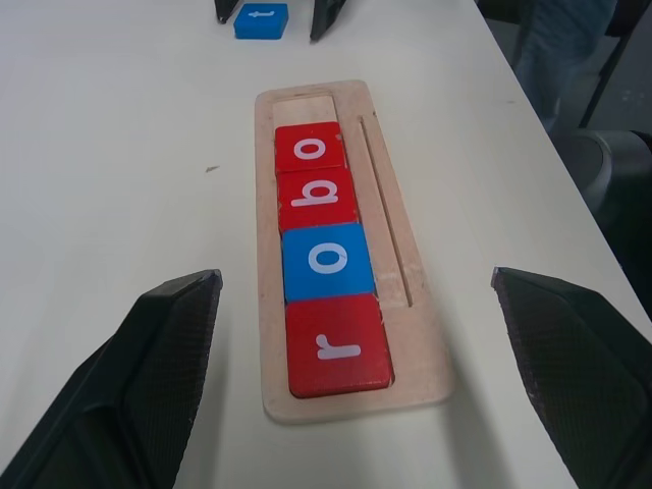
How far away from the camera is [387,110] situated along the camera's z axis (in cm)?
19.3

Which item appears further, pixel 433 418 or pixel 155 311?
pixel 433 418

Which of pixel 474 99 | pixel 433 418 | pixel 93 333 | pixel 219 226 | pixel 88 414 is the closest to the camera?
pixel 88 414

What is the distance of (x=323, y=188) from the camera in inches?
6.08

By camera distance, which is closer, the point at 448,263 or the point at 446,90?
the point at 448,263

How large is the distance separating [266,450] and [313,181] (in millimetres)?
95

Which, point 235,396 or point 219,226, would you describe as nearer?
point 235,396

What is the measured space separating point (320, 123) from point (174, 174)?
0.226 ft

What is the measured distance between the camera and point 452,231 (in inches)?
5.88

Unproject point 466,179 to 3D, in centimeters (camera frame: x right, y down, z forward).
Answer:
(5.7, -2.7, 16.5)

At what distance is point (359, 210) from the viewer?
0.151 metres

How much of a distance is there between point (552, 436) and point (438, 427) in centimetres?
3.6

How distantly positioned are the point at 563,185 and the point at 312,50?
0.502 feet

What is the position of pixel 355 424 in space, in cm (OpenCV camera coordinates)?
(0.8, 5.0, 11.3)

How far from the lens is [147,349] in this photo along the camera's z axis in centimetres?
6.5

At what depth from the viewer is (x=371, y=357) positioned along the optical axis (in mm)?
115

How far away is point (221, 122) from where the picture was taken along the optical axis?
0.644 ft

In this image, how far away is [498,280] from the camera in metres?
0.100

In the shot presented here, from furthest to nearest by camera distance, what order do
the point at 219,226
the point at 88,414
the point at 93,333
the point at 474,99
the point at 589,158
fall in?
the point at 589,158, the point at 474,99, the point at 219,226, the point at 93,333, the point at 88,414

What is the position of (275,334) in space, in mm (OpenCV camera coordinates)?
(-16, 27, 125)

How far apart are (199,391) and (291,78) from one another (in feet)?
0.573

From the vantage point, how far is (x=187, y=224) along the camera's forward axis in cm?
16.0
